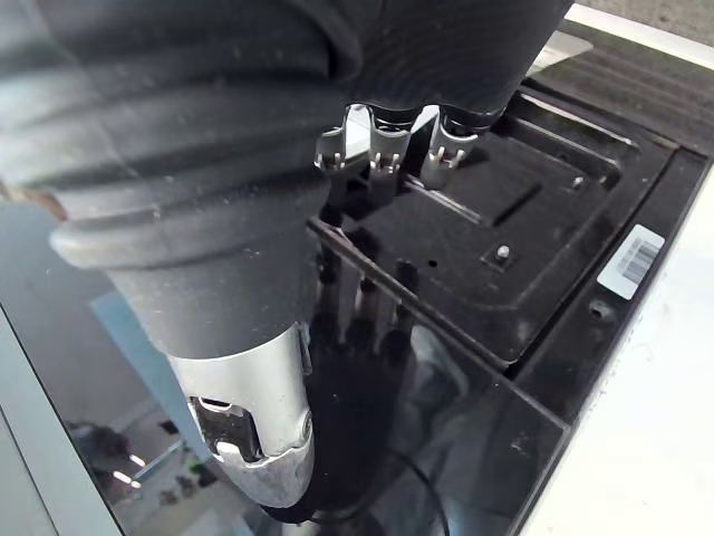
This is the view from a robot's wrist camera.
What depth does the camera see the surface at (539, 503) at? 10.0 centimetres.
What depth does the camera see the surface at (260, 365) at? 6.0 centimetres.
What depth does the camera see the shiny door panel @ (469, 424) at? 10.5 centimetres.
What depth does the camera see the surface at (165, 511) at? 10.4 centimetres.
What depth does the camera see the surface at (459, 149) at? 14.3 centimetres.
